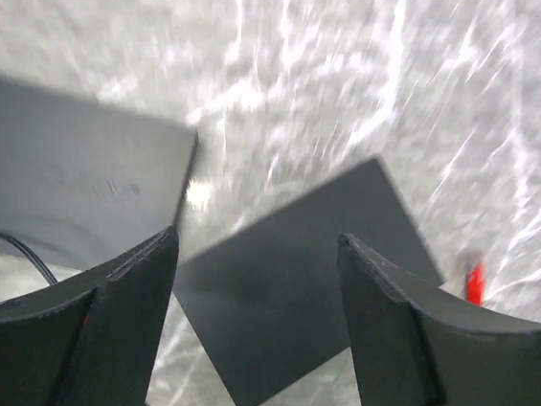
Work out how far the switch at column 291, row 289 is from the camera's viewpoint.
~23.4 cm
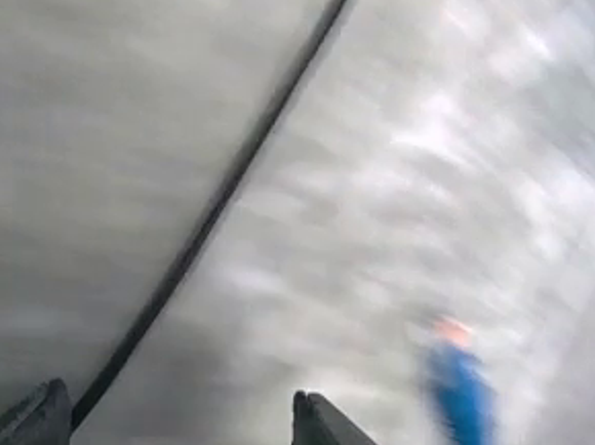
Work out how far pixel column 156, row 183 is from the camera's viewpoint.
~15.2 cm
